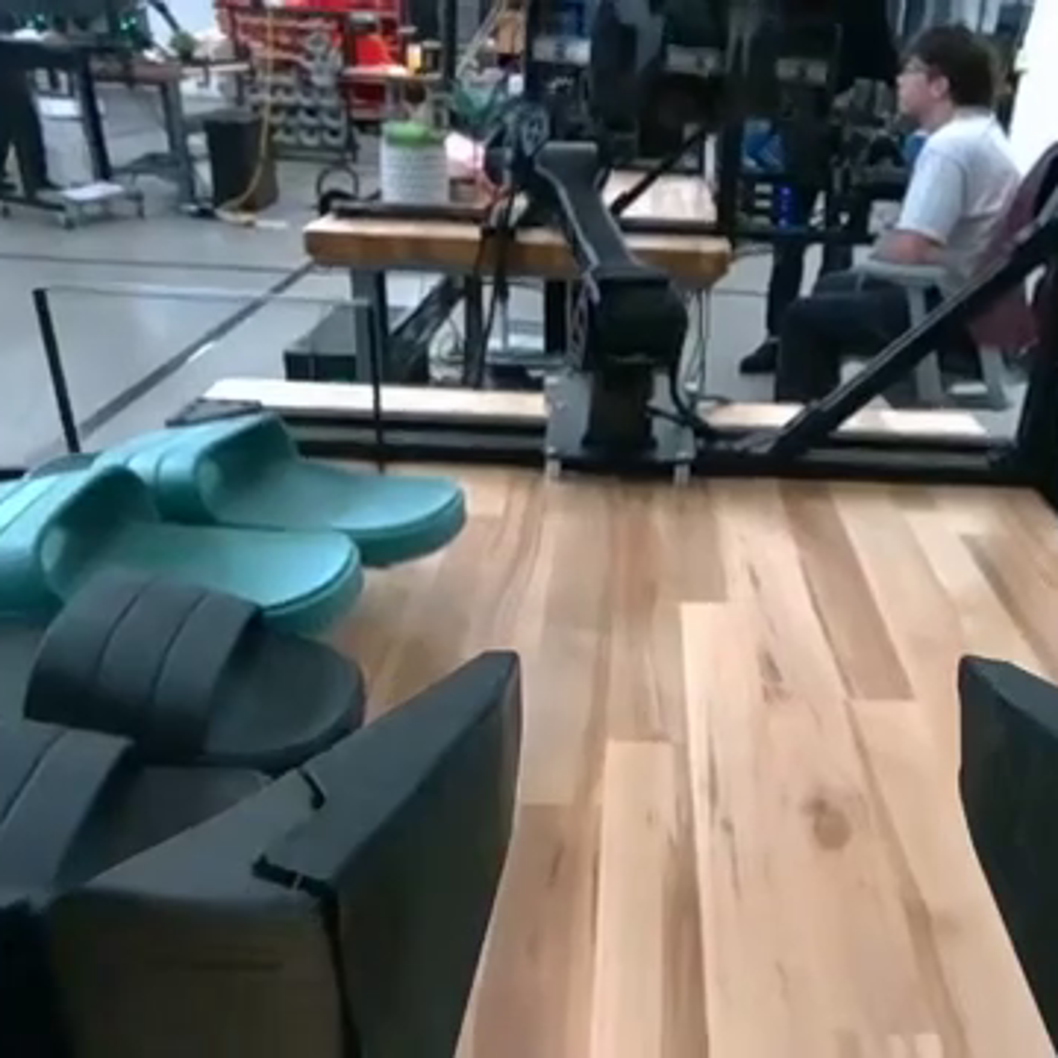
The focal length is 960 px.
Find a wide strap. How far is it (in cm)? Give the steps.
Pixel: (142, 642)
Edges: (48, 629), (218, 686)
Span in the image = sqrt((218 - 48)^2 + (686 - 629)^2) = 179 px
Physical span: about 6.9 cm
Distance from the camera = focal length * physical span / span in the image = 960 * 6.9 / 179 = 37.0 cm
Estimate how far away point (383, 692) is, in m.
0.529
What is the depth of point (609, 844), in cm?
43.9
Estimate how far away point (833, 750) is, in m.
0.509
